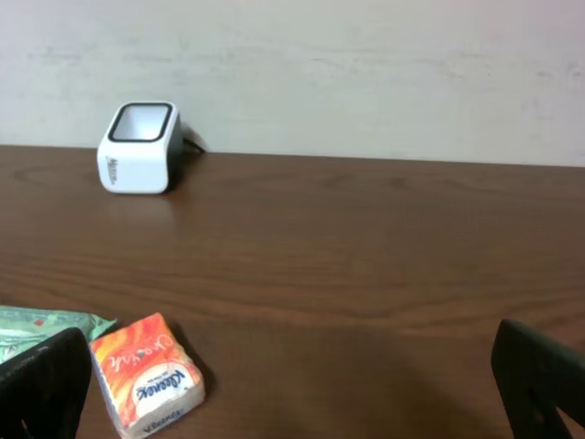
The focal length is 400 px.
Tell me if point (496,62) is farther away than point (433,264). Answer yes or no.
Yes.

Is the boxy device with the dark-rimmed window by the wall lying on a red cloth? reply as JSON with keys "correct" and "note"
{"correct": false, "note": "No red cloth, it sits directly on the bare wooden table."}

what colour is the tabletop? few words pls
dark brown

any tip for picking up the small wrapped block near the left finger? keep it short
grip opposite sides, squeeze gently

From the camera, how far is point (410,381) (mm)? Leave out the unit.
274

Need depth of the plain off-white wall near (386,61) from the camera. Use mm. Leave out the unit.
532

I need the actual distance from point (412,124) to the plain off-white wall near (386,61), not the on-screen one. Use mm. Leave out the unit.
98

